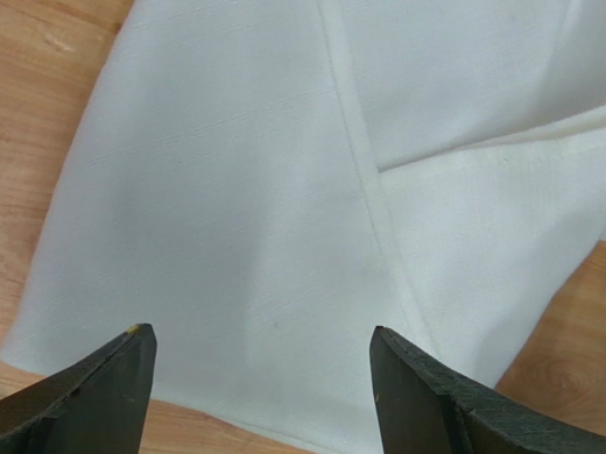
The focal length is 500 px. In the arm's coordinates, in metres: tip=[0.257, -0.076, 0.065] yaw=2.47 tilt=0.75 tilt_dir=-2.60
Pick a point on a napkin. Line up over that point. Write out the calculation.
Napkin: at (286, 200)
Going straight down, the gripper lands at: (223, 299)
Gap right in the image ≈ 0.026 m
Gap up in the image ≈ 0.038 m
Image right, in the arm's axes = (cos(yaw), sin(yaw)) = (cos(2.47), sin(2.47)) = (-0.783, 0.622)
Image up, in the arm's axes = (-sin(yaw), cos(yaw)) = (-0.622, -0.783)
Move = gap right · image right + gap up · image up = 0.026 · (-0.783, 0.622) + 0.038 · (-0.622, -0.783) = (-0.044, -0.014) m
Goal = tip + move = (0.257, -0.076) + (-0.044, -0.014) = (0.213, -0.090) m
Length of the move = √((-0.044)² + (-0.014)²) = 0.046 m
Lined up before the move (within 0.02 m)? 0.046 ≥ 0.02, so no
